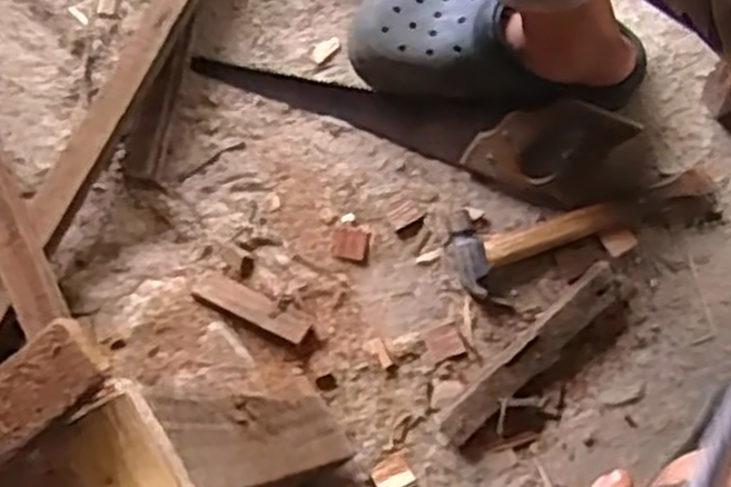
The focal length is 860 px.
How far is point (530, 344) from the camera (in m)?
0.752
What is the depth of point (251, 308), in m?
0.771
